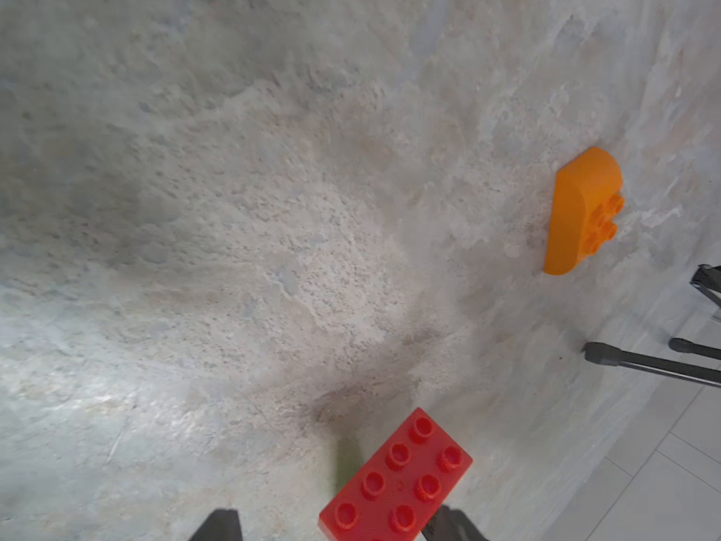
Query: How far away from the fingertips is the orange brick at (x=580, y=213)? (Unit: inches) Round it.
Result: 7 inches
